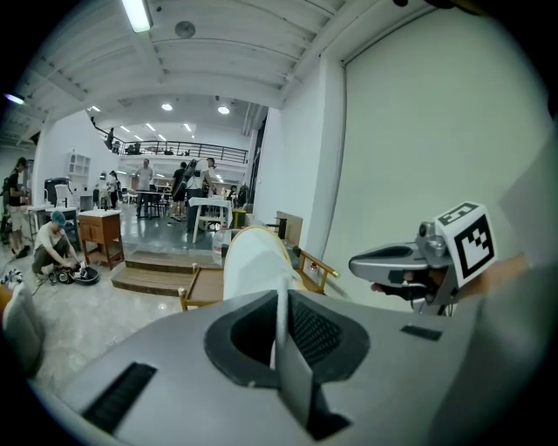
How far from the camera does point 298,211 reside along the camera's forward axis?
1.04m

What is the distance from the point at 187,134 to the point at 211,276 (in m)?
7.84

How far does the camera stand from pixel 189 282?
4.179 ft

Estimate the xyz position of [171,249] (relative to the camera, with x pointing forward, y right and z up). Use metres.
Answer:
(1.608, -1.623, -0.403)

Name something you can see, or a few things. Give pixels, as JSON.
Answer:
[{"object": "slipper", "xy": [253, 266]}]

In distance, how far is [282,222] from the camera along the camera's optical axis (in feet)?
3.49

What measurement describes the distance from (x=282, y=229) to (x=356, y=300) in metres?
0.73

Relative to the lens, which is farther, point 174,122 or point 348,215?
point 174,122

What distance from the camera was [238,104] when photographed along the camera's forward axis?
15.085 feet

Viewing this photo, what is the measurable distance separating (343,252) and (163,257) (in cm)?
216.6

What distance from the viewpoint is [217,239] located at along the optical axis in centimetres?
162.1

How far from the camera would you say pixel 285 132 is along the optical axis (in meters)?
1.49

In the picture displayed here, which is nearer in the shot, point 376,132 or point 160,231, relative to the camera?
point 376,132

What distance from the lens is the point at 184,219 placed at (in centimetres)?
340.7

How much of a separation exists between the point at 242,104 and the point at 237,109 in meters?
0.40

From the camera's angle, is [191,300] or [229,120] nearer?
[191,300]

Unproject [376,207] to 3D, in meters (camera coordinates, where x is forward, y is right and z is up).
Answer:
(0.619, 0.519, 0.081)

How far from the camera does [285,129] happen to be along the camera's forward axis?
1.50 metres
